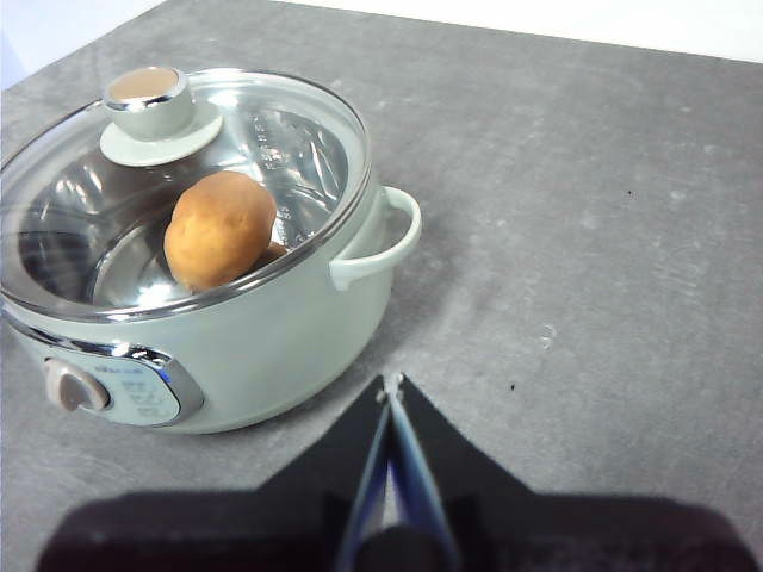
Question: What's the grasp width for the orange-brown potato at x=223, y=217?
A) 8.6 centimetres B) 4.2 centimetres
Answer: A

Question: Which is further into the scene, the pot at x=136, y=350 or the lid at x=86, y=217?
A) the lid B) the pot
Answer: A

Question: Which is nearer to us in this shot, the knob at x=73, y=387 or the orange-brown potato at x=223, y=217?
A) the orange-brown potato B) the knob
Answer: B

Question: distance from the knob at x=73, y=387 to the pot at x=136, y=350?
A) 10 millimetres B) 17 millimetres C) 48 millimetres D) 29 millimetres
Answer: C

